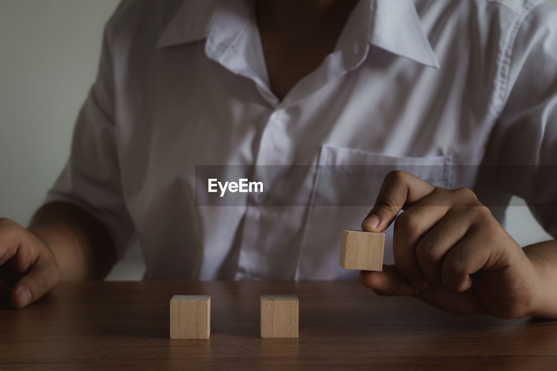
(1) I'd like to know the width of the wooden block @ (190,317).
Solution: About 2.3 centimeters
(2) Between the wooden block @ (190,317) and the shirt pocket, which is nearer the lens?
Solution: The wooden block
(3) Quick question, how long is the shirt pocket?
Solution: About 16.0 centimeters
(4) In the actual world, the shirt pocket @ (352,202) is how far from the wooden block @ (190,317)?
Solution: About 23.1 centimeters
